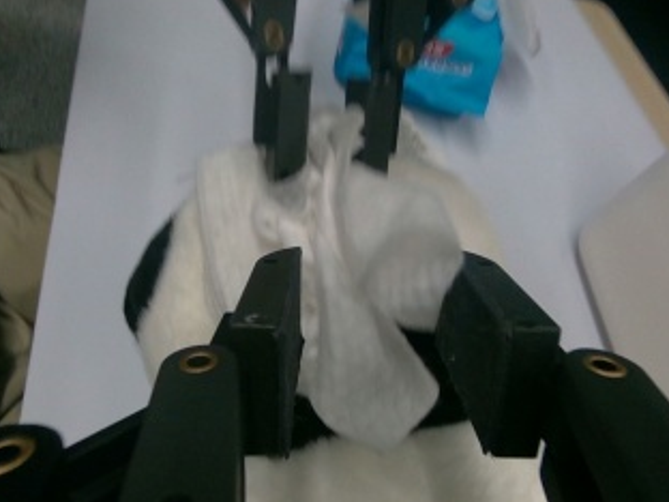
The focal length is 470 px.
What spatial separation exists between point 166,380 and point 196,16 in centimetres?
36.7

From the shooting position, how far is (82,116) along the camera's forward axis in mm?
285

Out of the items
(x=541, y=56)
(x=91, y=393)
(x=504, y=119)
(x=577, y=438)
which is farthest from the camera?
(x=541, y=56)

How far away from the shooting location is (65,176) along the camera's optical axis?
26.1cm

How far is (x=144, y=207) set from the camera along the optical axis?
26.5 centimetres

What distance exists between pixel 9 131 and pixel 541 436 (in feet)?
4.062

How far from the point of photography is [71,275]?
235 mm

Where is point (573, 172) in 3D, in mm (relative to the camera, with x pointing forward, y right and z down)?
(386, 197, -65)

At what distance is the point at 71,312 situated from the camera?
226 millimetres

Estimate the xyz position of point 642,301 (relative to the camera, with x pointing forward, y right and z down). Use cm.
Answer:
(27.9, 18.3, 3.0)

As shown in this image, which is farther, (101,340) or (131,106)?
(131,106)

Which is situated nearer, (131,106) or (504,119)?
(131,106)

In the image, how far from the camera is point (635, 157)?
0.421 meters

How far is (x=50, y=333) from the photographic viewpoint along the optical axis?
219mm

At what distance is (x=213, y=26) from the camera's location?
0.357 m

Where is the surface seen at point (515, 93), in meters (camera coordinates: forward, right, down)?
(0.420, 0.163, -0.142)

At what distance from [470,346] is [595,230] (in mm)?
281

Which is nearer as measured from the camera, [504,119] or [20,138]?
[504,119]

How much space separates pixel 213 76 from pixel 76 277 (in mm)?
175

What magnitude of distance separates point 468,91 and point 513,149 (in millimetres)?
71

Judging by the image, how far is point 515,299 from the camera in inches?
3.11

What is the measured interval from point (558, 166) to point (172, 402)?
39.6cm

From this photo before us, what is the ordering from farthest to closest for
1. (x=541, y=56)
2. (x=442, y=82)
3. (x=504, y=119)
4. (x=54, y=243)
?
(x=541, y=56), (x=504, y=119), (x=442, y=82), (x=54, y=243)
